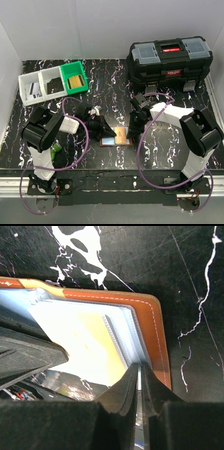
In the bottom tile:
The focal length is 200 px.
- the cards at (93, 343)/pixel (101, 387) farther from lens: pixel (101, 387)
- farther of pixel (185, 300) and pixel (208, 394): pixel (208, 394)
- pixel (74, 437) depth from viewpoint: 1.2 inches
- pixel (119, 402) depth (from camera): 3.0 inches
